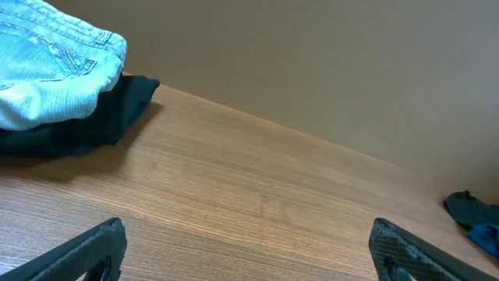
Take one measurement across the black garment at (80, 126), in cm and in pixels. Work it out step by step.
Physical span: about 21.5 cm
Endpoints: (18, 155), (152, 94)
Apparent span = sqrt((152 - 18)^2 + (155 - 94)^2) = 147 px
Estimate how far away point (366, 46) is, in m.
0.538
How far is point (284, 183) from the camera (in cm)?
43.5
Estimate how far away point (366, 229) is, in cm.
40.8
